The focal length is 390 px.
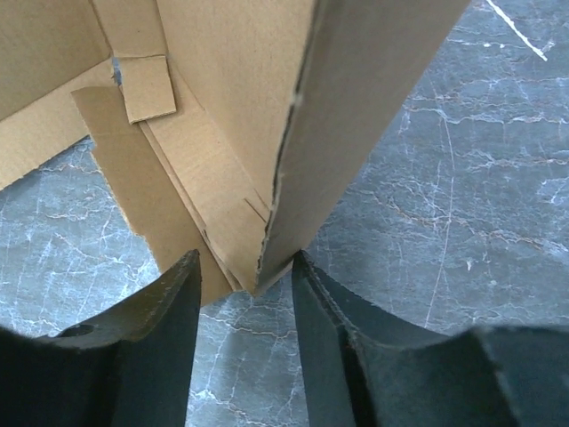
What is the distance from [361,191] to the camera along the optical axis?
184mm

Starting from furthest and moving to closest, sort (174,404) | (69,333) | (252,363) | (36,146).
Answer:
(36,146) > (252,363) > (174,404) > (69,333)

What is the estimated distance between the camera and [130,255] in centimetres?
17.9

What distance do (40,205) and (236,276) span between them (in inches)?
4.33

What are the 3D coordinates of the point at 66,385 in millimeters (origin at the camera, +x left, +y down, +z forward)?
(26, 21, 43)

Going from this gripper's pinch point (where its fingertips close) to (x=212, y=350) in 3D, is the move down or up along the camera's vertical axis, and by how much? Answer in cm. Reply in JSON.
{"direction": "down", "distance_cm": 4.4}

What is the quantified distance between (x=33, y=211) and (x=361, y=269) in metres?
0.166

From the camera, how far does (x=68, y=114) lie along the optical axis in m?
0.189

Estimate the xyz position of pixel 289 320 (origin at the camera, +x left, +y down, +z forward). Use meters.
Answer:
(-0.002, 0.047, 0.171)

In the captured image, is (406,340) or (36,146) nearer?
(406,340)

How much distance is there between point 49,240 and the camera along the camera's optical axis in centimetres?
18.2

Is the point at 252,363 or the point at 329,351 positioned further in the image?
the point at 252,363

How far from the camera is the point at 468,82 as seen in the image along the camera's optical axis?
0.645 feet

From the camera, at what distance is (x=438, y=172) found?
0.185 meters

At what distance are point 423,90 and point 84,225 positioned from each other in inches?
7.14

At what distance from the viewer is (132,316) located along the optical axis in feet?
0.265

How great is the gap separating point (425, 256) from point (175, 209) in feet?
0.379

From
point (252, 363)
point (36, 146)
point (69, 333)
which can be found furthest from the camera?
point (36, 146)

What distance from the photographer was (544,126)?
0.190m

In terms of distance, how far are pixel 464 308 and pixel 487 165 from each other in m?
0.067

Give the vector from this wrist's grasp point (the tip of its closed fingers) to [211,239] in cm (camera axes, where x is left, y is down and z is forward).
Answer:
(1.9, -0.5, 2.7)

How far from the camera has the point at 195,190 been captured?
18.2 centimetres

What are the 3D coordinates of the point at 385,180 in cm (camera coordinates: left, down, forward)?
(-4.7, -1.6, 18.5)

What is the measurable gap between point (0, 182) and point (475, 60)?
24.8cm

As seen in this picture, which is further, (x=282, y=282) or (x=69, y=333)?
(x=282, y=282)

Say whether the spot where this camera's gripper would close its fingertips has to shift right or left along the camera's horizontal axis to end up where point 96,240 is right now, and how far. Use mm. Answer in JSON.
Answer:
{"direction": "left", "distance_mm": 77}

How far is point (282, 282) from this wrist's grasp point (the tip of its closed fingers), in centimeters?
3.3
